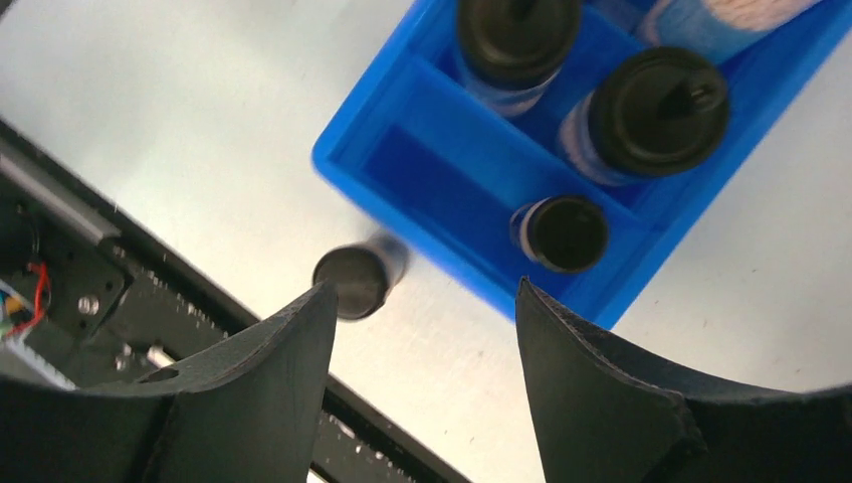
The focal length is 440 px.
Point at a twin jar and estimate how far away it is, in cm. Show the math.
Pixel: (352, 280)
Endpoints: (344, 245), (385, 299)
Apparent size = sqrt((385 - 344)^2 + (299 - 245)^2) = 68 px
Physical size: about 3.6 cm
Distance from the camera = focal length * physical size / apparent size = 440 * 3.6 / 68 = 23.3 cm
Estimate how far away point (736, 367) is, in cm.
32.3
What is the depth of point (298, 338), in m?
0.102
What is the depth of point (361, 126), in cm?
26.7
